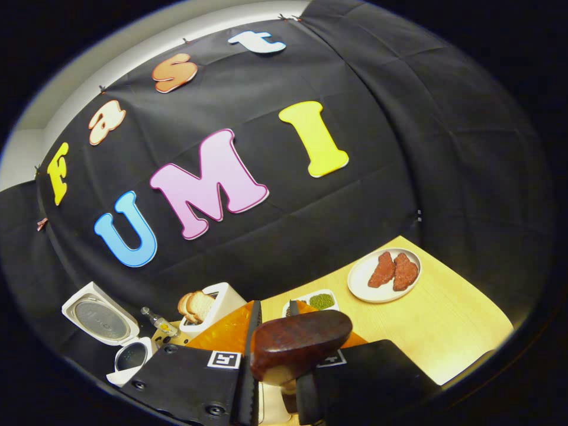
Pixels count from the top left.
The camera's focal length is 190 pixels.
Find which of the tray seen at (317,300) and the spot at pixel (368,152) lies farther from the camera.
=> spot at pixel (368,152)
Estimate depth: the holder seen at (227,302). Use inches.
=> 17.4
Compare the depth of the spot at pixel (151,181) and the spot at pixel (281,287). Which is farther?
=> spot at pixel (281,287)
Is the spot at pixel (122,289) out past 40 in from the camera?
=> Nope.
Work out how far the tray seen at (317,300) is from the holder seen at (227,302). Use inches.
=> 9.7
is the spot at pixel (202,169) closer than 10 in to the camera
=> Nope.
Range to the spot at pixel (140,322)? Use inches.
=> 23.4
